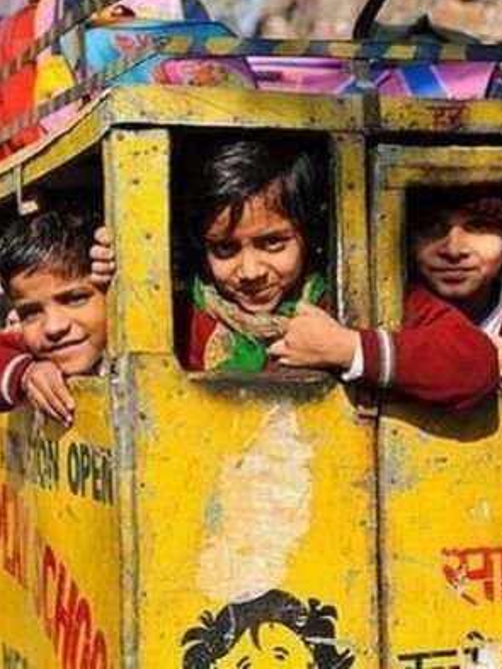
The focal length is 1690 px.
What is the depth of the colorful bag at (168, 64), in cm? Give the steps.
Edge pixels: (82, 52), (245, 58)
Actual span ≈ 29.6 cm
Apparent span = √((245 − 82)² + (58 − 52)²) = 163 px
Depth = focal length × actual span / apparent span = 1690 × 29.6 / 163 = 306.9 cm
